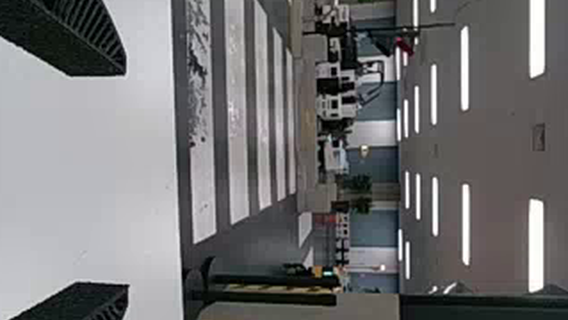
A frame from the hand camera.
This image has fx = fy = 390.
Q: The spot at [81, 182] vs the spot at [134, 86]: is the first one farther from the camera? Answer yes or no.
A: No
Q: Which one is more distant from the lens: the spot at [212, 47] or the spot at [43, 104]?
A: spot at [212, 47]
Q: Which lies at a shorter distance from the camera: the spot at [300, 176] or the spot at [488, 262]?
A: spot at [488, 262]
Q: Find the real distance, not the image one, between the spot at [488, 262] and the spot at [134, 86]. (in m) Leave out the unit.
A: 5.49
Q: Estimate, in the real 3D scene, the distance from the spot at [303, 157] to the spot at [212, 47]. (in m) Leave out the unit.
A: 4.23
